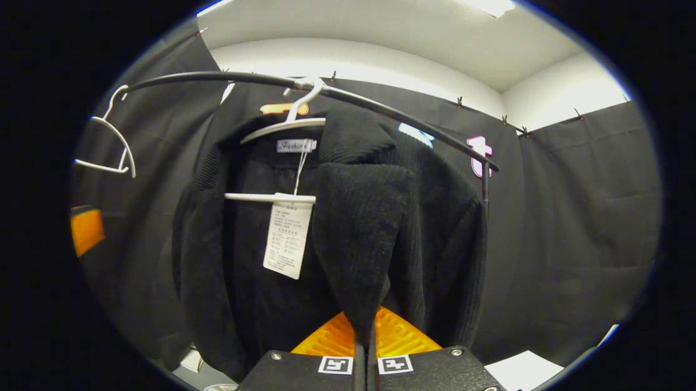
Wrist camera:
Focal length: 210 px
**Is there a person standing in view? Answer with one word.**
No

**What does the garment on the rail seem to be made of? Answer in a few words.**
Ribbed fabric, like corduroy

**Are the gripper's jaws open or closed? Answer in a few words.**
Closed or nearly closed

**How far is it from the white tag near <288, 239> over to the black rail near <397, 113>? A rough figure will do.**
267 mm

